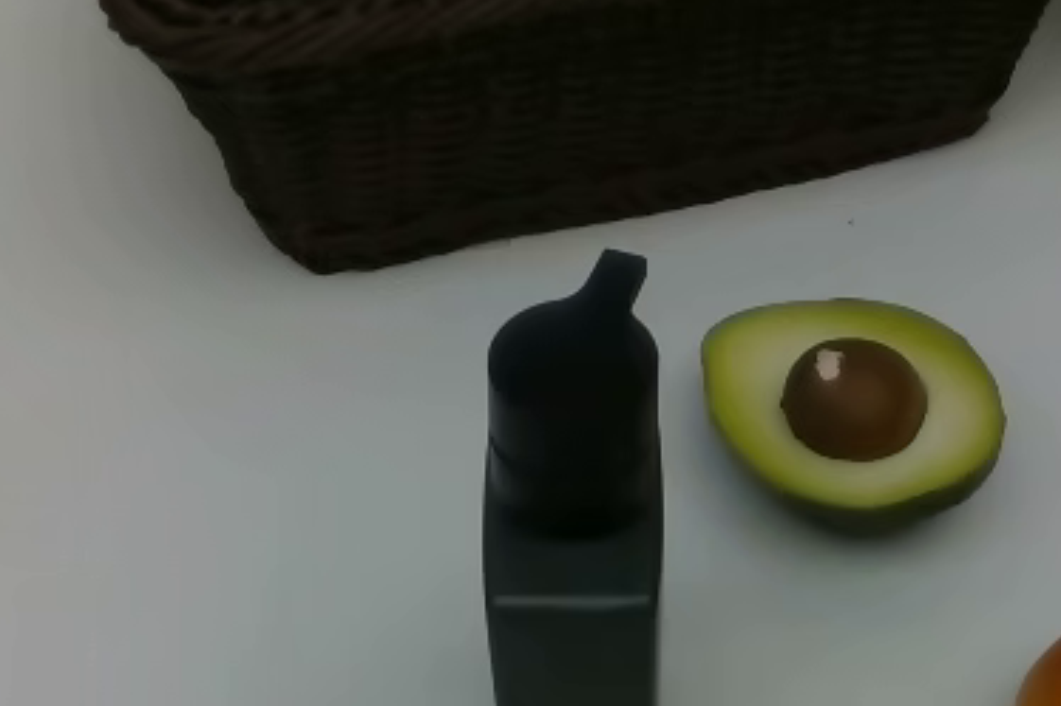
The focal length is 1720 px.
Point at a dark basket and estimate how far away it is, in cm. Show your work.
Location: (602, 106)
Edge pixels: (188, 106), (991, 106)
Span in the image = 991 - 188 = 803 px
True span ≈ 26.2 cm
Distance from the camera = focal length × true span / span in the image = 1720 × 26.2 / 803 = 56.1 cm
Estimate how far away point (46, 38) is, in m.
0.653
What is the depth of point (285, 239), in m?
0.546
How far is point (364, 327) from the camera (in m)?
0.548
